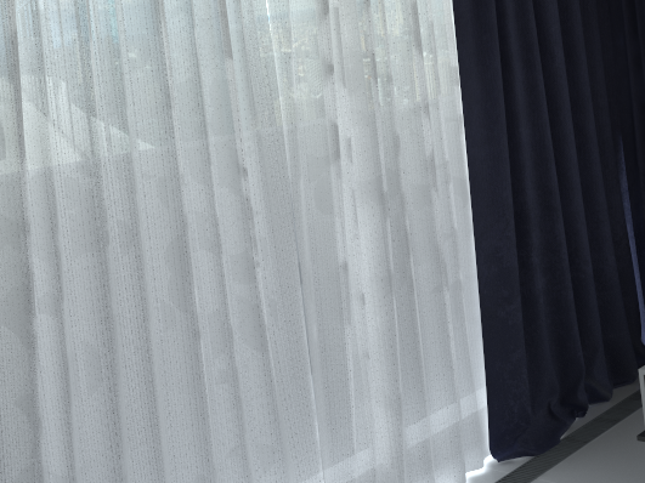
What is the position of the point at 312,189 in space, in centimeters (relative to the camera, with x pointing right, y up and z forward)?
(-3, 17, 345)

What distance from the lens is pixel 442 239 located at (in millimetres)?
3836

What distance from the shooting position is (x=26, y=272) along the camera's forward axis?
2653mm

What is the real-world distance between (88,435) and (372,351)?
1.11 meters

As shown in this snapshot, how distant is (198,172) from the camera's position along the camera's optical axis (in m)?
3.10

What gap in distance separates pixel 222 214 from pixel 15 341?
2.45 ft

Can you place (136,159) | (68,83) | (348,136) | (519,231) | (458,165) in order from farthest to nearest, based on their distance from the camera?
(519,231) → (458,165) → (348,136) → (136,159) → (68,83)

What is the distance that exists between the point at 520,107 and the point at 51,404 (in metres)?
2.20

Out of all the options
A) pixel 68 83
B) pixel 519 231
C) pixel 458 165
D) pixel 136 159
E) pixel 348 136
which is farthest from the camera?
pixel 519 231

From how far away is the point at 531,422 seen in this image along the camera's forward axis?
4.27 m

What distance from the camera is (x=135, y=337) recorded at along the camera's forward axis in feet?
9.73

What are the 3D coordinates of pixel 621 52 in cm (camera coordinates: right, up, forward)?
(134, 84, 471)

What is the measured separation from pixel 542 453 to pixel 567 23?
173cm

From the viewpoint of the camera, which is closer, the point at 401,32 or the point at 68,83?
the point at 68,83

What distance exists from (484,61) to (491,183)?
18.4 inches

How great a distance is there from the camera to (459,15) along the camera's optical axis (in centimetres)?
391

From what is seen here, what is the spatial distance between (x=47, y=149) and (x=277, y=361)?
1036 mm

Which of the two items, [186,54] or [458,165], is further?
[458,165]

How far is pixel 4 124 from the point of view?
2.61 meters

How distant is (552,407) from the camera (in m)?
4.43

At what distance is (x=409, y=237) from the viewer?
3.75 meters

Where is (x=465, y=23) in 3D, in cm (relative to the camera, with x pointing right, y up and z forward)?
(54, 81, 394)
